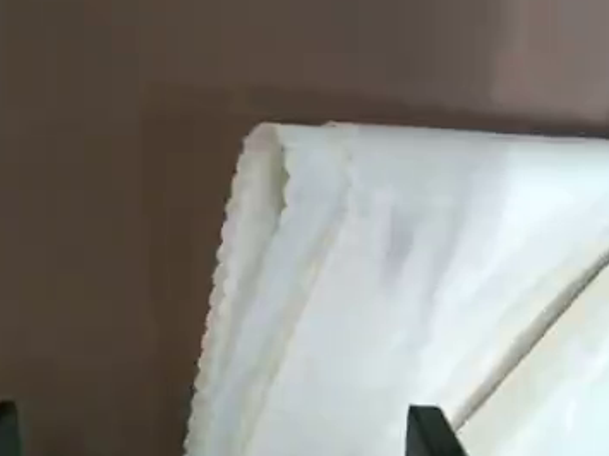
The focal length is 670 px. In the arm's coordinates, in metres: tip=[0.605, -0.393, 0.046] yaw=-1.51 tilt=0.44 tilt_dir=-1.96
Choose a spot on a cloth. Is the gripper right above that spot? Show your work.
Cloth: at (585, 297)
Going straight down, the gripper lands at: (164, 324)
Gap right in the image ≈ 0.150 m
Gap up in the image ≈ -0.011 m (measured in the arm's xy plane; from this camera angle, the point appears above the landing spot)
Image right, in the arm's axes = (cos(yaw), sin(yaw)) = (cos(-1.51), sin(-1.51)) = (0.061, -0.998)
Image up, in the arm's axes = (-sin(yaw), cos(yaw)) = (0.998, 0.061)
Move = gap right · image right + gap up · image up = 0.150 · (0.061, -0.998) + (-0.011) · (0.998, 0.061) = (-0.002, -0.150) m
Goal = tip + move = (0.605, -0.393) + (-0.002, -0.150) = (0.603, -0.543) m
Distance to move = √((-0.002)² + (-0.150)²) = 0.150 m
Lined up (within 0.02 m)? 0.150 ≥ 0.02, so no
